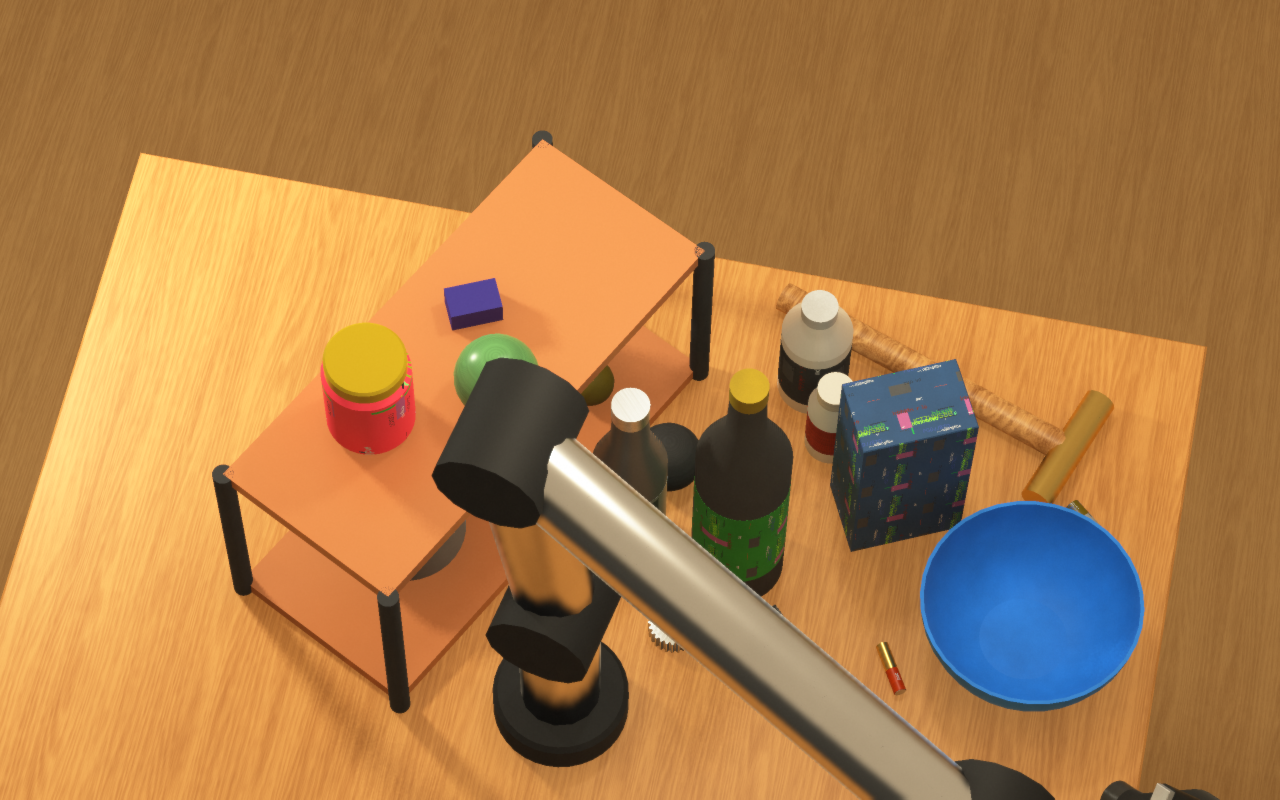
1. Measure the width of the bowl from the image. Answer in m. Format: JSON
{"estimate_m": 0.18}
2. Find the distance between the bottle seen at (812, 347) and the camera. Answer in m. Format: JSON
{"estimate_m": 3.12}
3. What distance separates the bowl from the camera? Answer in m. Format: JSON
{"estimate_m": 3.12}
